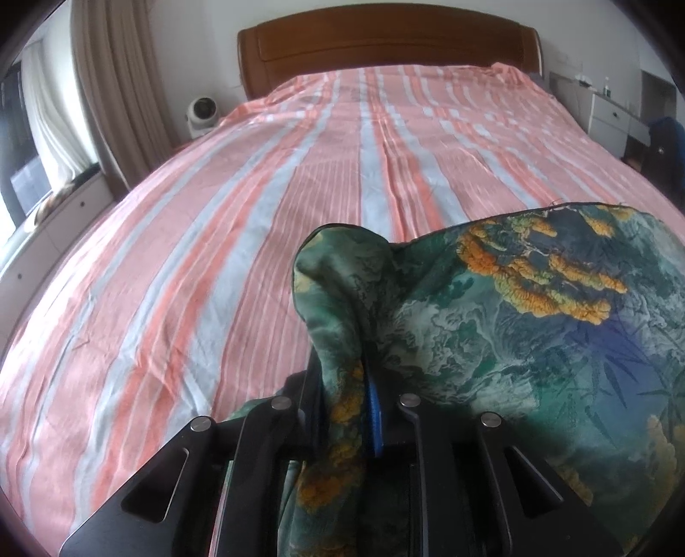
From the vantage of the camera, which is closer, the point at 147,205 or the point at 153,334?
the point at 153,334

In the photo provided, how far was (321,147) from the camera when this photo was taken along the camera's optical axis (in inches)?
16.17

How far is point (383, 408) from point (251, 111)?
1.50 metres

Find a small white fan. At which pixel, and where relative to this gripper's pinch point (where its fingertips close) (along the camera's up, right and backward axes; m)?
(201, 112), offset (1.138, -0.886, -1.129)

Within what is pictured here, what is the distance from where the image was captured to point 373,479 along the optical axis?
7.5cm

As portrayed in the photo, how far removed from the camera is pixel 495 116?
592 mm

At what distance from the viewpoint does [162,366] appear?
142 millimetres

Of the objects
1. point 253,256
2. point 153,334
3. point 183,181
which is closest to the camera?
point 153,334

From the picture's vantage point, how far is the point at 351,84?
2.930 feet

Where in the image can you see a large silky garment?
(535, 326)

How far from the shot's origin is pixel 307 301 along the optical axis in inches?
4.52

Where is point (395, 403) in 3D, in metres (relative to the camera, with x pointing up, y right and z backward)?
(-0.039, 0.018, -0.078)

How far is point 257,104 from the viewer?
3.742 feet

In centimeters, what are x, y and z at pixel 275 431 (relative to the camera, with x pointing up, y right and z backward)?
(-4.2, -1.8, -6.6)

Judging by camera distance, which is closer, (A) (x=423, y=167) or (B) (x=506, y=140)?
(A) (x=423, y=167)

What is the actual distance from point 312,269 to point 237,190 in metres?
0.25

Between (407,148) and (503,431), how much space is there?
42.0 centimetres

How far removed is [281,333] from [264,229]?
0.12 m

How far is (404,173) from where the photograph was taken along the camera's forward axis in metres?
0.30
